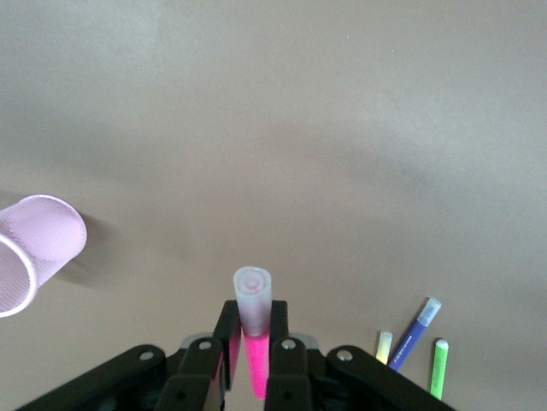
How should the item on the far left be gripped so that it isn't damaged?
Gently, without squeezing its sides
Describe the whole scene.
A black robotic gripper at the bottom of the view holds a bright pink marker with a pale, translucent cap. A light pinkish-purple mesh cup lies on its side at the left, and yellow, blue and green markers lie at the lower right. The rest of the grey-beige surface is empty.
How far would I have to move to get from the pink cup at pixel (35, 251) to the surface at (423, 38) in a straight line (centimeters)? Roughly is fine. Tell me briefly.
Around 41 cm.
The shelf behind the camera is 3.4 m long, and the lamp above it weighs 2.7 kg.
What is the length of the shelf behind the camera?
The shelf behind the camera is 3.4 m long.
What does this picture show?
A black gripper holds a pink marker over a plain grey surface, with a pale pinkish-purple mesh cup and three more markers nearby.
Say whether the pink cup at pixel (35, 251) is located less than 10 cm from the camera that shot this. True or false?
false
